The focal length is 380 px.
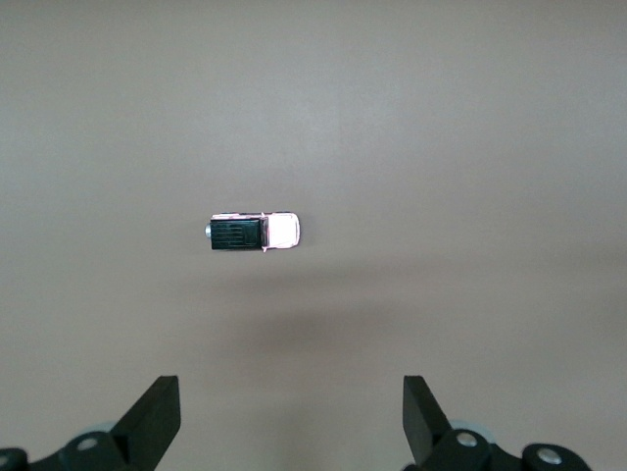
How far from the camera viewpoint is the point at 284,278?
584mm

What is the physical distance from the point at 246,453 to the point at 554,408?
0.510 meters

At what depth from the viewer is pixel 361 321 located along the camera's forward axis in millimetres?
593

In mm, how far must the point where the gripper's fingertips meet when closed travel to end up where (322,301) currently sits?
426

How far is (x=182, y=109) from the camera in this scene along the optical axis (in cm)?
54.7

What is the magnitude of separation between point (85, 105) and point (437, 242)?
0.556m

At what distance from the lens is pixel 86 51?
53.6 centimetres

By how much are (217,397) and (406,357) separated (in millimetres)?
311

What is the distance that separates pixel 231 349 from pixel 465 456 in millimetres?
545

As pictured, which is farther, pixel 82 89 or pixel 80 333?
pixel 80 333

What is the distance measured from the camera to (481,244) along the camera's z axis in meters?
0.575

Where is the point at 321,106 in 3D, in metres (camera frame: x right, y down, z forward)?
(0.008, -0.192, 0.546)

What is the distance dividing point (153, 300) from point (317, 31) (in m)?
0.468

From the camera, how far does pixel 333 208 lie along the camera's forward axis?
0.568 metres

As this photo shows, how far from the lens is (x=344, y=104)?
0.546 m

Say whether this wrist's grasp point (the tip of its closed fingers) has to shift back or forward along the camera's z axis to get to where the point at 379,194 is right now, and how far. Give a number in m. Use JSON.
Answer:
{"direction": "forward", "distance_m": 0.400}

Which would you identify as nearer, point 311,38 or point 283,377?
point 311,38

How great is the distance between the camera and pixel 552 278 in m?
0.582

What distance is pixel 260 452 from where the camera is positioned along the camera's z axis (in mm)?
625

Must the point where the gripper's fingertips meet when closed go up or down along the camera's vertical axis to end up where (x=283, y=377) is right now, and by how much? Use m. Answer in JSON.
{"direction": "down", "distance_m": 0.157}

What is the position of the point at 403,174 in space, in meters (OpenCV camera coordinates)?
(0.128, -0.097, 0.560)

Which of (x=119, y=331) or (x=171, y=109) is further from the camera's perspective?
(x=119, y=331)

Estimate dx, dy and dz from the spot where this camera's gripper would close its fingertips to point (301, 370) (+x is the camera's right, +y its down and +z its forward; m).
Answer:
(-0.014, 0.146, 0.440)

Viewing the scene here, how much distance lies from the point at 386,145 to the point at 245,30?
25.7cm

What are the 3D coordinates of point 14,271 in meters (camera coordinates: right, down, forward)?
(-0.468, 0.049, 0.582)
